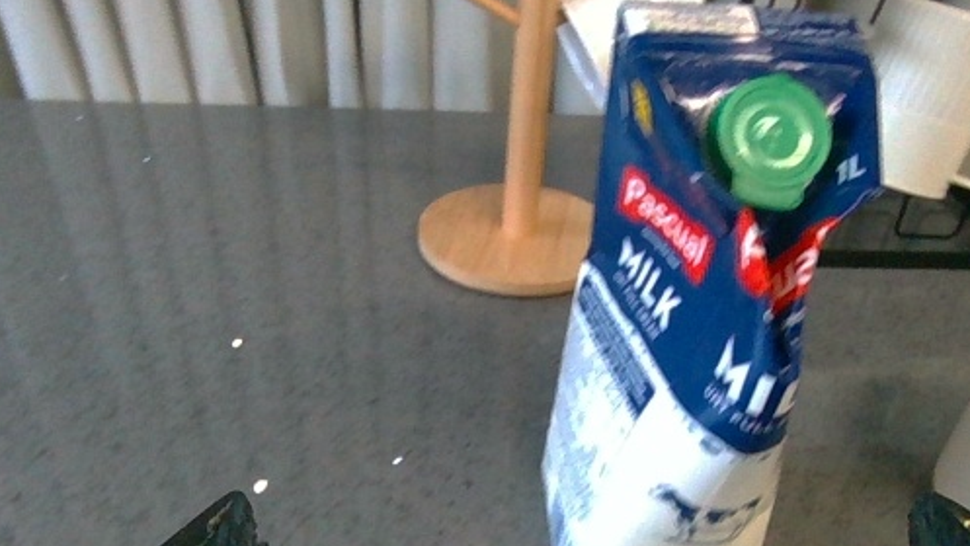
In camera terms, the target is the small white cup at pixel (943, 59): what left/right, up/down and forward/back move should the green cap at pixel (769, 133) make to get there? Measure in cm.
17.3 centimeters to the right; 10.0 centimeters up; 22.4 centimeters forward

The gripper's maximum opening is 6.6 centimeters. Is the green cap at pixel (769, 133) too wide to go between the fingers? Yes or no?
No

